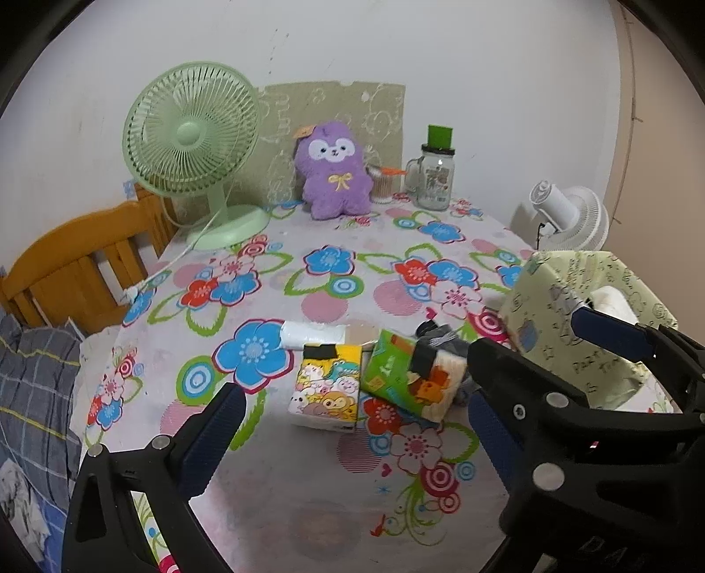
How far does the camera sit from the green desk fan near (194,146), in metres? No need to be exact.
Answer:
0.27 metres
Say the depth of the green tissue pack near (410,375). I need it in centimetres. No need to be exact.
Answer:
20 centimetres
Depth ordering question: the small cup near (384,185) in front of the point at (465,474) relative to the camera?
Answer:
no
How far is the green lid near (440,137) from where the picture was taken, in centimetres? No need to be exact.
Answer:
44 centimetres
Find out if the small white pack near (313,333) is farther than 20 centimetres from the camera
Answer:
yes
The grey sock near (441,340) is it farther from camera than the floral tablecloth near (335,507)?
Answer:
yes
